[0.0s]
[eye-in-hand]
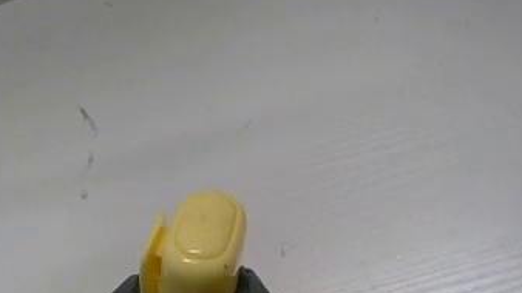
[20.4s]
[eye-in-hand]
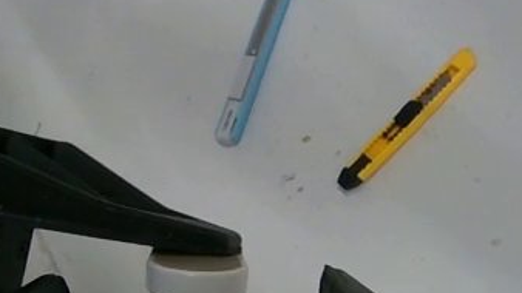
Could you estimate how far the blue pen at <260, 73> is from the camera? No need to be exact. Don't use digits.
forty-one centimetres
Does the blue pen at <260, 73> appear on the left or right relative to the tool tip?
right
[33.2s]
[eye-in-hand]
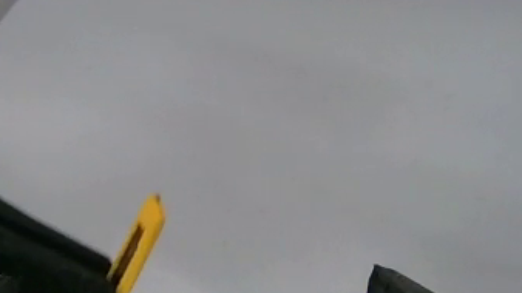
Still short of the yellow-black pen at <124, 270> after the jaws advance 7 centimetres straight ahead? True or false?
false
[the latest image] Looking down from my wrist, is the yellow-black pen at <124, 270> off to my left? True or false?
true
